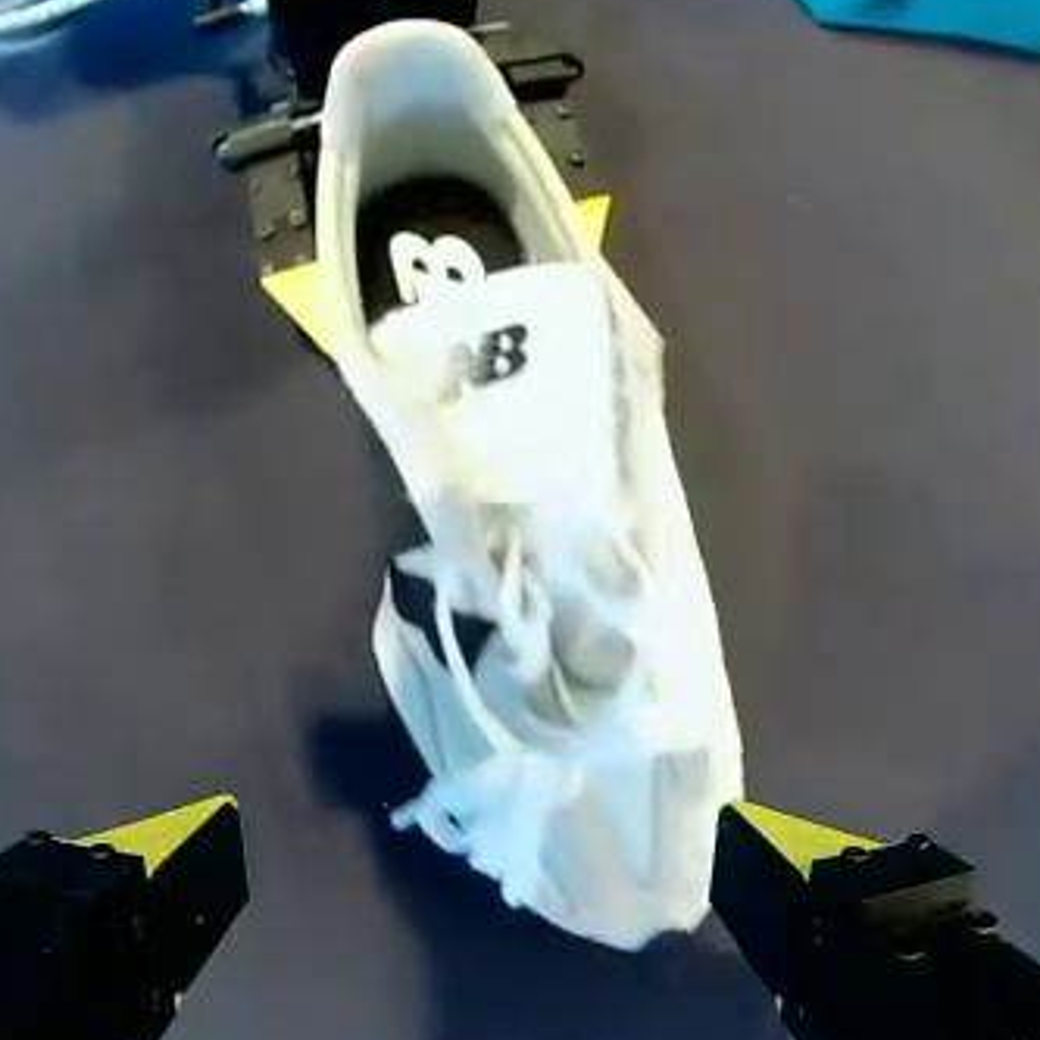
**Estimate how far from the lens the insole at column 426, row 226 is. A rough figure will do.**
The insole at column 426, row 226 sits about 20 cm away.

**Let's figure out how wide the tongue is. A rough figure will do.**
Maybe 4 cm.

**What distance separates the insole at column 426, row 226 from the sneaker at column 544, row 632? A rough figure will do.**
About 14 cm.

**Find which of the sneaker at column 544, row 632 and the tongue lies farther from the camera.**
The sneaker, by depth.

